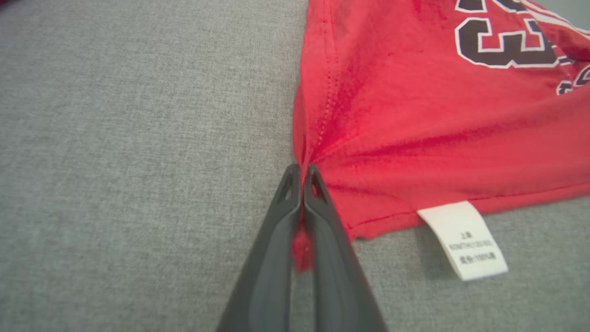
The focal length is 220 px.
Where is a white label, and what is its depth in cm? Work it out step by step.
Pixel: (455, 222)
Opposite edges: (443, 205), (488, 276)
Size in pixels = sqrt((488 - 443)**2 + (276 - 205)**2) = 84 px
True size ~ 3.4 cm
Depth = focal length * true size / size in pixels = 220 * 3.4 / 84 = 8.9 cm
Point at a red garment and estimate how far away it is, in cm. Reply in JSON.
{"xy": [435, 122], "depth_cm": 13.1}
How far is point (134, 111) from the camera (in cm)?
11.0
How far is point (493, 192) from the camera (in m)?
0.117
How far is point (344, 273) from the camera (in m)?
0.061
